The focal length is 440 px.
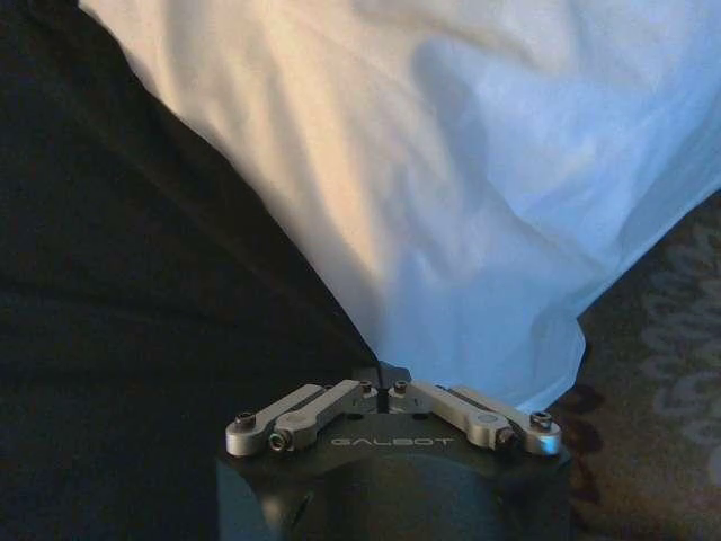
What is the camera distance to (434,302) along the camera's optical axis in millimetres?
257

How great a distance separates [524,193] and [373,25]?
0.415 feet

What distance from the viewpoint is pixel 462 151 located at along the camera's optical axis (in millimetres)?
238

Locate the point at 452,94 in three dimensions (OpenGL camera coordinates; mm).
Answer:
(52, 97, -237)

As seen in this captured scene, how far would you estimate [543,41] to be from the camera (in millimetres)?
223

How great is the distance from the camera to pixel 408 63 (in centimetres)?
23.0

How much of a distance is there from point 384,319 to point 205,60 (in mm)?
181

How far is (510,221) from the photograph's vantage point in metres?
0.252

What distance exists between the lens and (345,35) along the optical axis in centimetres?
23.1

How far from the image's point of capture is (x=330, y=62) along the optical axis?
23.5 centimetres

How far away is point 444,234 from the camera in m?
0.248

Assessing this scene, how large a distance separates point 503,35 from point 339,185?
0.377 ft

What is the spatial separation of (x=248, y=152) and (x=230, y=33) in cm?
6.7

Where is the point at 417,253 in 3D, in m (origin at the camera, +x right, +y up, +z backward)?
(0.035, 0.012, -0.249)

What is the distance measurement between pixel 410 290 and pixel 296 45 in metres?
0.149

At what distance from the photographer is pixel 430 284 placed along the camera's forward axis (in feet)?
0.834

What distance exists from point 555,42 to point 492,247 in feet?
0.361

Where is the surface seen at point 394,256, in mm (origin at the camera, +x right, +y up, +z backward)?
(22, 10, -249)
